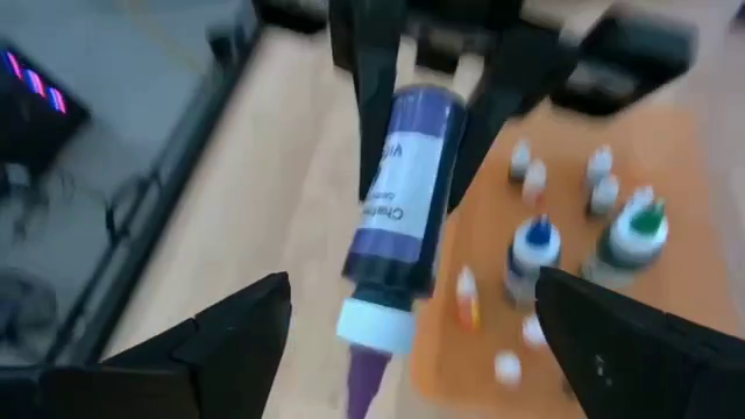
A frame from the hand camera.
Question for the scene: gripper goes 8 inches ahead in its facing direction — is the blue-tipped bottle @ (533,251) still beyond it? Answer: No.
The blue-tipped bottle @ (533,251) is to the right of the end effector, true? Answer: Yes.
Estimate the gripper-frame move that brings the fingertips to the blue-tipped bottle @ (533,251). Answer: 3.5 inches to the right; 1.9 inches down; 4.6 inches forward.
